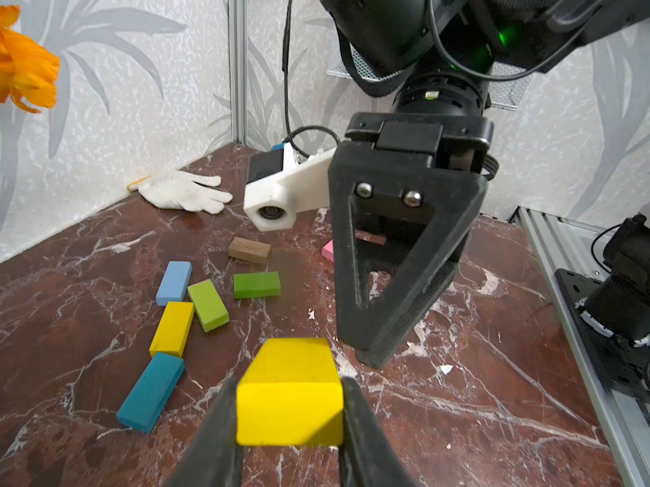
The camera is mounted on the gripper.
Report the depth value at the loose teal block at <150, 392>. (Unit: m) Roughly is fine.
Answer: 0.26 m
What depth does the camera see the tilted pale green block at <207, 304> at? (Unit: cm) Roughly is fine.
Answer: 34 cm
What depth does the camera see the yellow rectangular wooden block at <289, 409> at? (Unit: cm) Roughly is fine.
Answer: 8 cm
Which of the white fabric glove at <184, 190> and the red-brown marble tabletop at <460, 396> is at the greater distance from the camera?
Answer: the white fabric glove
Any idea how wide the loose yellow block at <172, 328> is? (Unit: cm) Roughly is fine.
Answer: 3 cm
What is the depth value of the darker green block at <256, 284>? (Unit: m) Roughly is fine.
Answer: 0.37 m
